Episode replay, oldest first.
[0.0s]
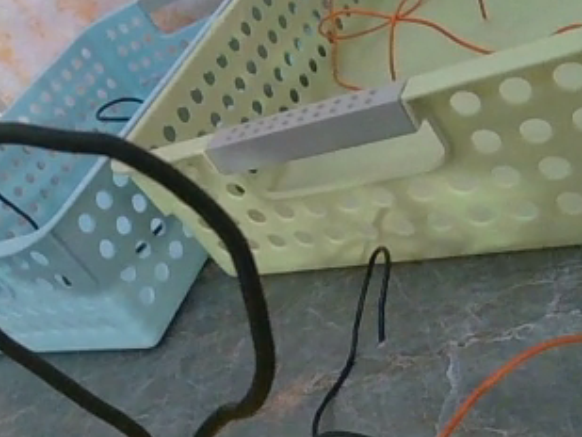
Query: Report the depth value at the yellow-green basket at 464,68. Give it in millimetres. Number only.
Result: 213
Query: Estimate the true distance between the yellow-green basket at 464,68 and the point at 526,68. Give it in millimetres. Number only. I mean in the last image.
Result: 18
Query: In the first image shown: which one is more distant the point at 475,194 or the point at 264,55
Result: point at 264,55
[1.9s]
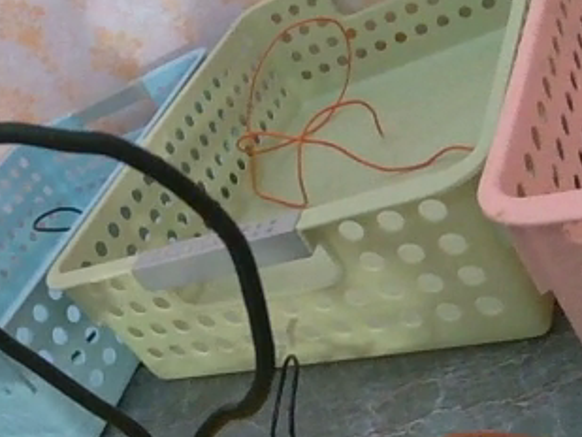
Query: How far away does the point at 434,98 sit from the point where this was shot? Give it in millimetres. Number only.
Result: 456
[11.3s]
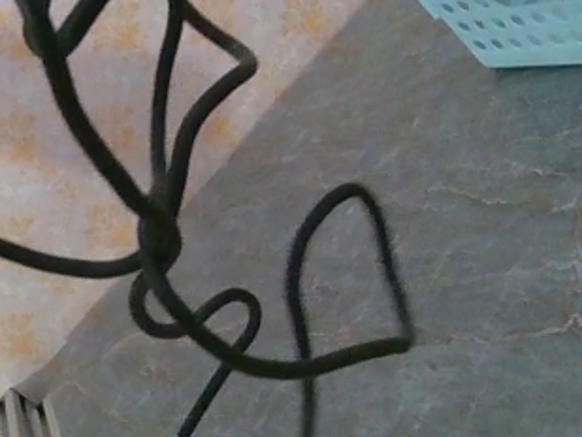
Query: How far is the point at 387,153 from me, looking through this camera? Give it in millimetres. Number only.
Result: 495
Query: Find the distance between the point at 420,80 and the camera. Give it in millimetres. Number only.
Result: 534
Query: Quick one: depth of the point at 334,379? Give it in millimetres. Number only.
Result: 372
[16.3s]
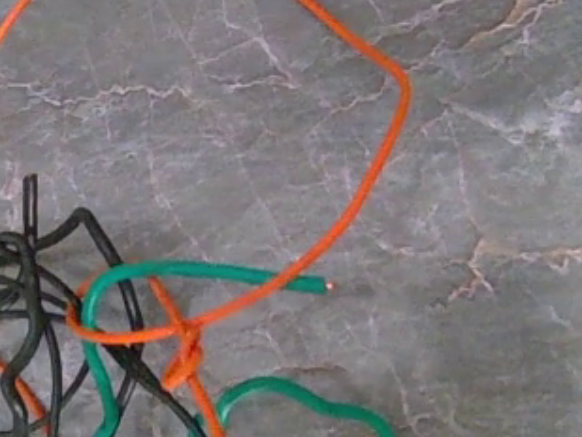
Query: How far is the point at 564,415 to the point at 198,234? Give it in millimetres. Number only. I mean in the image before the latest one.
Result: 394
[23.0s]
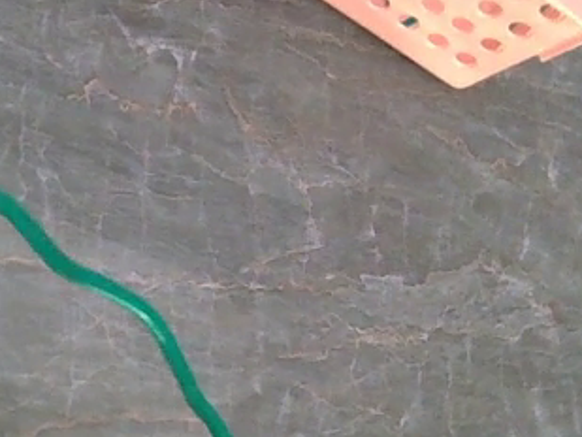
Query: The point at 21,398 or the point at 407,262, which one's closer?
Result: point at 21,398
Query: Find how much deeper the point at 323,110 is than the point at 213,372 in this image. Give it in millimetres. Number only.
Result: 45
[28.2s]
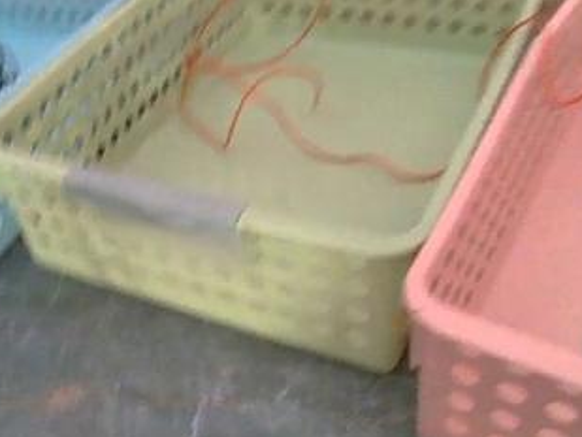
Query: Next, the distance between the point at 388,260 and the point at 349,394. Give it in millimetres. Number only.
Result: 75
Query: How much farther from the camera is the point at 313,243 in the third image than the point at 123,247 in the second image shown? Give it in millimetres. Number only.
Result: 107
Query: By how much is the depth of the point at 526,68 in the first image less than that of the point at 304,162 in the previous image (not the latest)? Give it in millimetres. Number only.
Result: 97
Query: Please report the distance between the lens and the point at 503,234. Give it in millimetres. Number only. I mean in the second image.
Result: 244
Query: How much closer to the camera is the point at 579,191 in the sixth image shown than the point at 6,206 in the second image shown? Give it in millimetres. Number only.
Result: 177
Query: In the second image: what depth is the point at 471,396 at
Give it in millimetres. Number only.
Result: 269
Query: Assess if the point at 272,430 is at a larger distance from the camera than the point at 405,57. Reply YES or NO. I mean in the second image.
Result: NO
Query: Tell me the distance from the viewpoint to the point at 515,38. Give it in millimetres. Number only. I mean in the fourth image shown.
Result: 153
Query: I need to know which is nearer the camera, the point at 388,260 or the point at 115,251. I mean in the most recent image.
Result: point at 388,260
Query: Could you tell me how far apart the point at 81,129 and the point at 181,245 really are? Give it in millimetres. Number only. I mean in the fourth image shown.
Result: 39
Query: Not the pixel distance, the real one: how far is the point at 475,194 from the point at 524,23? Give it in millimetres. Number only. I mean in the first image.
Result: 168
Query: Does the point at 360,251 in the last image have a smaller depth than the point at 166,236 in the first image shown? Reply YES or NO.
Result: YES
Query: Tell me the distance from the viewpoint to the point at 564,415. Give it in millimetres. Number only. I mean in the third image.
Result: 275
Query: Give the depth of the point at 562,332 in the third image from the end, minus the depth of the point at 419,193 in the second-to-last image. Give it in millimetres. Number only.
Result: -176
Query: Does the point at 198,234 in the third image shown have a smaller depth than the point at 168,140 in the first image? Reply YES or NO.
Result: NO
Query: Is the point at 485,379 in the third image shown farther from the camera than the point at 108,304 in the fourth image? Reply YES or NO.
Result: YES
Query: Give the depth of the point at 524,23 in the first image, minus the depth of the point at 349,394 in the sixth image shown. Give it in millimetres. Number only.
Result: 78
